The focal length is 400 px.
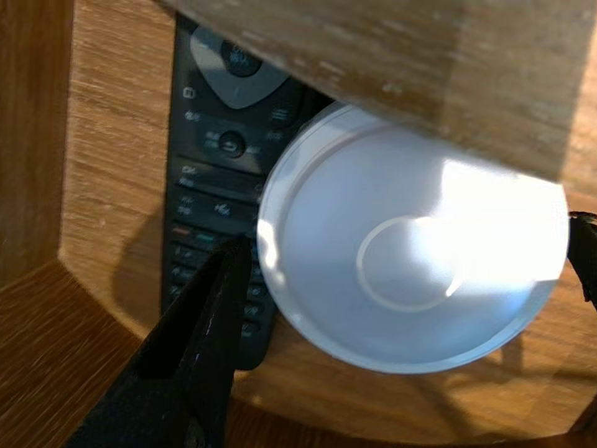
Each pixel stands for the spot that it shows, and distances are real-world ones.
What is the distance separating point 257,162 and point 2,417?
0.400ft

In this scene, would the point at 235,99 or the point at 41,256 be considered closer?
the point at 235,99

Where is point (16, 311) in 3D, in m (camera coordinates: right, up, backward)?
(-0.111, -0.035, -0.168)

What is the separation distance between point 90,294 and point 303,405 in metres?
0.116

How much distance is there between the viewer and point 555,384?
17.0 centimetres

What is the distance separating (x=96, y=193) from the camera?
7.03 inches

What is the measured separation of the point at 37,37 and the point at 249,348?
0.441 ft

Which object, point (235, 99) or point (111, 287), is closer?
point (235, 99)

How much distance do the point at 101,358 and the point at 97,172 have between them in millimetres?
80

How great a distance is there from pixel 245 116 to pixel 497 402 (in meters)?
0.168

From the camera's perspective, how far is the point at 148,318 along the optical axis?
0.197 meters

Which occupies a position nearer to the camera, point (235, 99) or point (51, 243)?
point (235, 99)

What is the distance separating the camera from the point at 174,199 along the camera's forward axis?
15.3 cm

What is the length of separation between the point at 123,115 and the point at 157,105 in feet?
0.050

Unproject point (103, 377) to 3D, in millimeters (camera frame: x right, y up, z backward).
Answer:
(-82, -65, -177)

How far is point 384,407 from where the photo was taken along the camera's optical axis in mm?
191

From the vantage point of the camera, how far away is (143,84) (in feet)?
0.514

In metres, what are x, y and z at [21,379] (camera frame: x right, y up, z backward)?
(-0.101, -0.057, -0.155)

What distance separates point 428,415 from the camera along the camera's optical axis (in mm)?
188

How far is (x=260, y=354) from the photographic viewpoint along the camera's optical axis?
0.566ft

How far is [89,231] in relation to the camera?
0.186 metres
